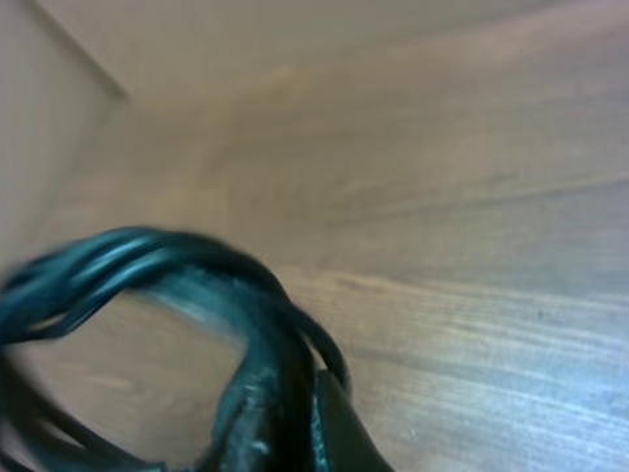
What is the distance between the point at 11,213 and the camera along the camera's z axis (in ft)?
2.628

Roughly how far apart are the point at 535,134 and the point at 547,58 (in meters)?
0.106

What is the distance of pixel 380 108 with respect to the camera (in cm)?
54.3

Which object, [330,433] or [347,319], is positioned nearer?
[330,433]

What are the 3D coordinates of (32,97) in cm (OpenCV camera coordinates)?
(-55.2, -27.1, 81.6)

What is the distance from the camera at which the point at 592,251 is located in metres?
0.346

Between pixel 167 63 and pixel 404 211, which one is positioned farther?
pixel 167 63

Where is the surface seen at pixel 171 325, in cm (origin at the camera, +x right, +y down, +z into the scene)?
(-17.8, 11.1, 52.4)

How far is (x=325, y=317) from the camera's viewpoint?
429 millimetres

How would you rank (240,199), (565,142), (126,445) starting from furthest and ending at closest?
(240,199) > (126,445) > (565,142)

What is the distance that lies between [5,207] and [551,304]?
0.903m

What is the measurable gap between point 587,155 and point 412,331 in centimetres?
22.6

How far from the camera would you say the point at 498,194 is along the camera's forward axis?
0.408 meters

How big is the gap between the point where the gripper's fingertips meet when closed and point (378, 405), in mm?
296

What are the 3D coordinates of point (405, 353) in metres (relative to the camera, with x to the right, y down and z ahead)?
(0.080, 0.103, 0.375)

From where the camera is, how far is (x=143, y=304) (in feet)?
1.860

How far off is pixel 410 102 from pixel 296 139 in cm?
16.0

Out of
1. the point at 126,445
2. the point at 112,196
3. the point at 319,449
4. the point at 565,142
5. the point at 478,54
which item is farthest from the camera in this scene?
the point at 112,196

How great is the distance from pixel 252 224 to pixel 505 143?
30.6cm

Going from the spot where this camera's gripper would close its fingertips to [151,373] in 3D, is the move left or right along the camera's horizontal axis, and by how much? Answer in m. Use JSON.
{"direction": "left", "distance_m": 0.192}

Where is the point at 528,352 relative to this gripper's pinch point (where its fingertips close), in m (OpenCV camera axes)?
(0.168, 0.056, 0.236)

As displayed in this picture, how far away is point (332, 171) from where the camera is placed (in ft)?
1.731

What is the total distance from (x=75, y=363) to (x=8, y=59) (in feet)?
1.957

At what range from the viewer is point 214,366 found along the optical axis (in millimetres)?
462

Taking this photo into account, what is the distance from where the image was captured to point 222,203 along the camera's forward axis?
594 mm

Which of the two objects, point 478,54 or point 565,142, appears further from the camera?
point 478,54

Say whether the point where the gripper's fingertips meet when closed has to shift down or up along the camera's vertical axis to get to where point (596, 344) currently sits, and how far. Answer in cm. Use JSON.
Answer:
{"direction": "down", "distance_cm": 4.5}
